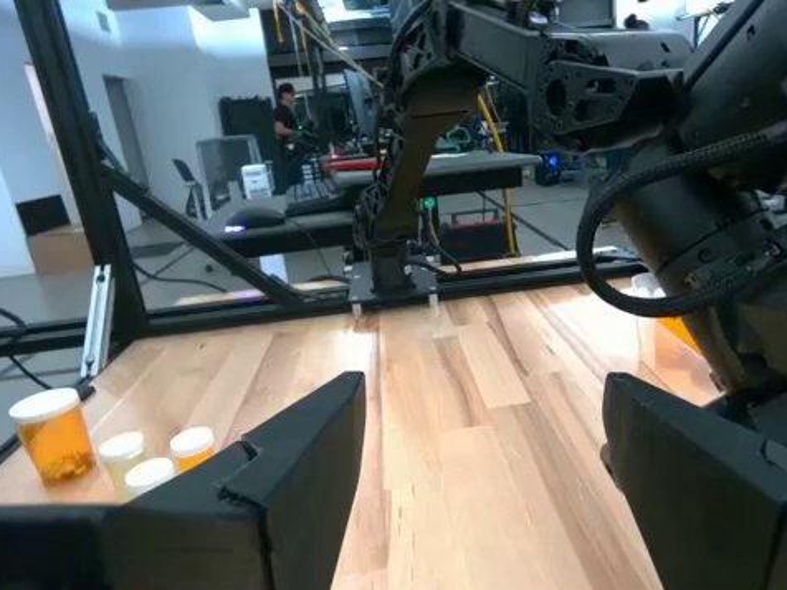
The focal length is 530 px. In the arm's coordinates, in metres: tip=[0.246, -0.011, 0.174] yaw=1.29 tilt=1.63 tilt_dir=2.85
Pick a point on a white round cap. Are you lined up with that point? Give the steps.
White round cap: pixel (50, 404)
Spot straight below the gripper: below the image
Offset right in the image ≈ -0.330 m
Offset up in the image ≈ 0.272 m
Image right, in the arm's axes = (cos(yaw), sin(yaw)) = (cos(1.29), sin(1.29)) = (0.277, 0.961)
Image up, in the arm's axes = (-sin(yaw), cos(yaw)) = (-0.961, 0.277)
Move = offset right × image right + offset up × image up = -0.330 × (0.277, 0.961) + 0.272 × (-0.961, 0.277) = (-0.353, -0.242) m
New position = tip + move = (0.246, -0.011) + (-0.353, -0.242) = (-0.107, -0.253) m
Length of the move = √((-0.353)² + (-0.242)²) = 0.428 m
Lined up (within 0.02 m)? 0.428 ≥ 0.02, so no
